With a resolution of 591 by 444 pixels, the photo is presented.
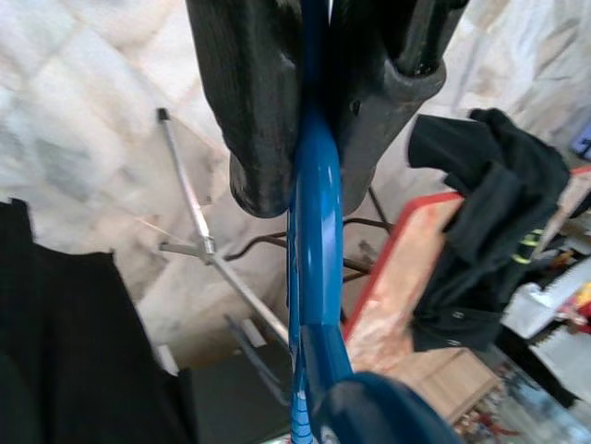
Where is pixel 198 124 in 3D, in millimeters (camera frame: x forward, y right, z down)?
(1005, -269, -282)

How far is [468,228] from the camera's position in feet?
1.858

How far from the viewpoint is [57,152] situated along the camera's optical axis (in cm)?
86.2

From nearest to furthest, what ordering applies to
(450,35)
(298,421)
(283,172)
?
(450,35), (283,172), (298,421)

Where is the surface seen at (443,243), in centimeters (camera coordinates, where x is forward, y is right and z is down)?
(59.9, 24.2, 2.7)

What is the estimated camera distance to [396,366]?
0.860 meters

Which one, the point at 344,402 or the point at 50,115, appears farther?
the point at 50,115

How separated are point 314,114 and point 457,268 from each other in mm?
629

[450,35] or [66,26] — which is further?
[66,26]

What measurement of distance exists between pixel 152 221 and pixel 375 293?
31.49 inches

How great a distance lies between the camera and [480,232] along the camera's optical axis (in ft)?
1.910

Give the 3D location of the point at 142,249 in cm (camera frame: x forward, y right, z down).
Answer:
(116.5, -48.9, 7.0)

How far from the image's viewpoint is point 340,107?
0.064 meters

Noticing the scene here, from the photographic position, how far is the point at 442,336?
2.191 feet

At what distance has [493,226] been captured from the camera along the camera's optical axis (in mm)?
592

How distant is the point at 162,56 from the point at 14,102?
325mm

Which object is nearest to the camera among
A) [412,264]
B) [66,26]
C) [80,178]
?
[412,264]

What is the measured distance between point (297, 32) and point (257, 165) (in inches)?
1.02

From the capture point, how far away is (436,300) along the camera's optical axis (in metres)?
0.646

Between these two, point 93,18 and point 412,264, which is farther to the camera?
point 93,18

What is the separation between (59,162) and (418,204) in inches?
32.98

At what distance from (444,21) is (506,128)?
0.795 m

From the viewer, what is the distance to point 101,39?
0.774 meters
